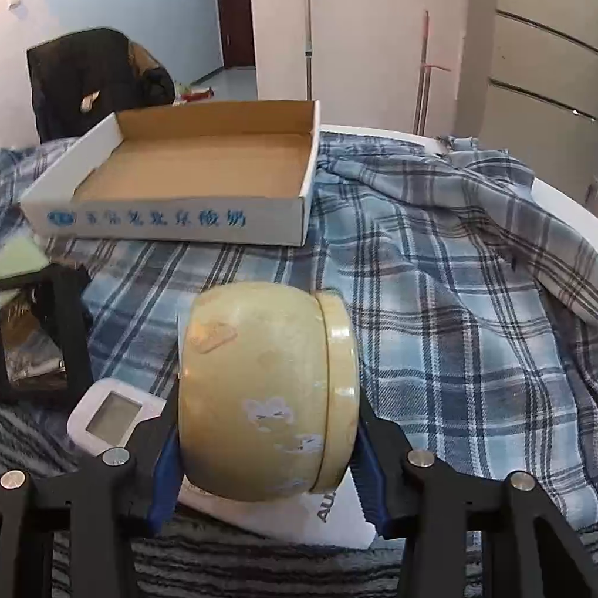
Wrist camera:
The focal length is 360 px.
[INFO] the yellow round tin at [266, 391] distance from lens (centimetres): 8
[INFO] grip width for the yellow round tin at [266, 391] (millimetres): 44
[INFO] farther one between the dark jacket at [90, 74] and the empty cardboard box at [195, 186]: dark jacket
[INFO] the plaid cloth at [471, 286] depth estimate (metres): 0.22
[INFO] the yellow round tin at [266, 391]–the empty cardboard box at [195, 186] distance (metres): 0.26
